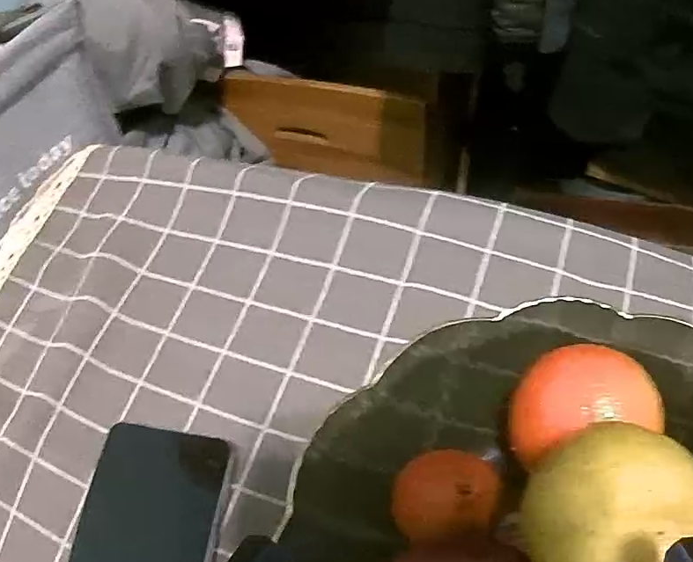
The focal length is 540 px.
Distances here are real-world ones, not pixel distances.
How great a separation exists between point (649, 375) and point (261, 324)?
20.0 cm

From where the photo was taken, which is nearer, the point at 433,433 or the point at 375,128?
the point at 433,433

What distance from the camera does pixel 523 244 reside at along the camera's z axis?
0.290 meters

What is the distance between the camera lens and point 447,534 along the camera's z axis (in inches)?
7.17

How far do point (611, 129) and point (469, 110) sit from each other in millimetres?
337

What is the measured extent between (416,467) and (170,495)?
0.120 metres

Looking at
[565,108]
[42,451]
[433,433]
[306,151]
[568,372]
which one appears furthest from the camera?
[306,151]

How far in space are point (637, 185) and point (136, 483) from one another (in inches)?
29.15

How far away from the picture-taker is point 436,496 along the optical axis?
18.9 cm

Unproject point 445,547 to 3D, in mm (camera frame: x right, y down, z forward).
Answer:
(31, 88, 162)

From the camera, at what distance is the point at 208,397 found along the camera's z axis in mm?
273

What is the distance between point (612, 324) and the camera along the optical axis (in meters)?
0.219

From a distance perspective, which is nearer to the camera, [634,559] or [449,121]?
[634,559]

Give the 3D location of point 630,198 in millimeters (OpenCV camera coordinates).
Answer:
(388, -132, 684)

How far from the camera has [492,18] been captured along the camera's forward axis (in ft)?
1.533

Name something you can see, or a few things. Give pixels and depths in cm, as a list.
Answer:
- dark phone (141, 549): 21.6 cm
- yellow-green apple (621, 527): 11.3 cm
- dark scalloped plate (387, 382): 21.8 cm
- small tangerine (446, 496): 18.7 cm

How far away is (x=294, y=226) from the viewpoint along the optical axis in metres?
0.319

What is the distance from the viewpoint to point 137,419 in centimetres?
26.8
